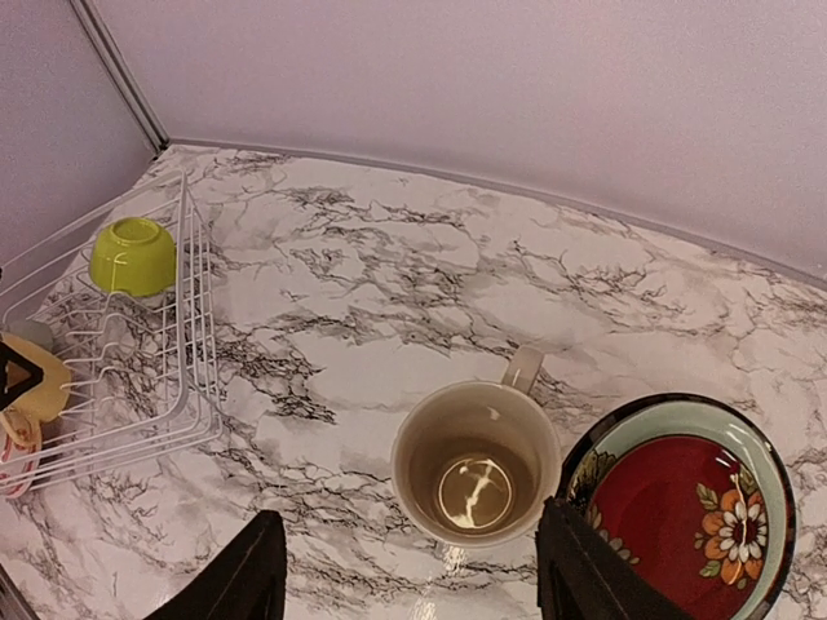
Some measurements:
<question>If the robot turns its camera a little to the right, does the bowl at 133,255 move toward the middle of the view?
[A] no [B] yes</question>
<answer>[A]</answer>
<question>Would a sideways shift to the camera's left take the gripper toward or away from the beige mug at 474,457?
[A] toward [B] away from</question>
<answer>[B]</answer>
